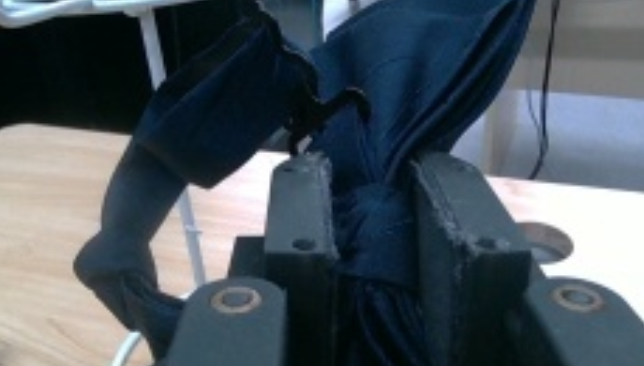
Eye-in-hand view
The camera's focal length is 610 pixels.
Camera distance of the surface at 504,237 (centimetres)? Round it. 8
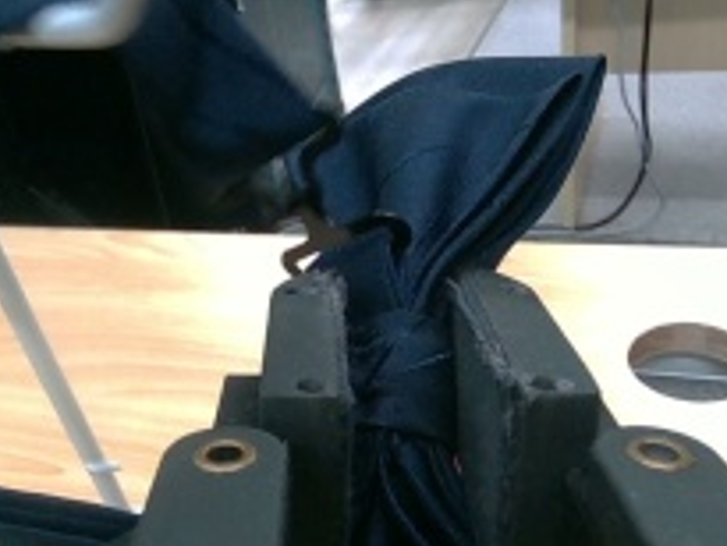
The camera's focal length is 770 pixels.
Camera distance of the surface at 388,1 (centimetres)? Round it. 313
